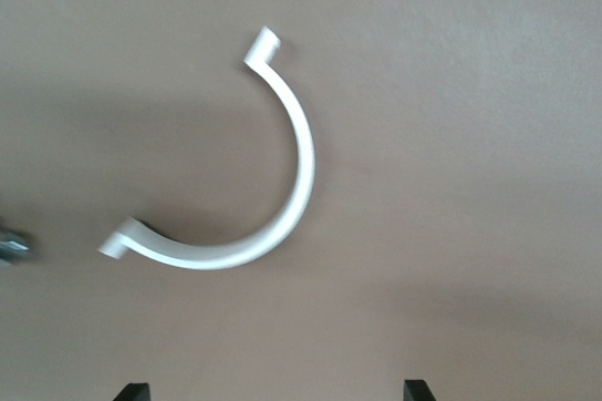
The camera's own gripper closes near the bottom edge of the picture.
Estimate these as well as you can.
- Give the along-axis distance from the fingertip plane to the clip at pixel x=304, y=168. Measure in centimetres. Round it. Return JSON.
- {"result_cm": 14}
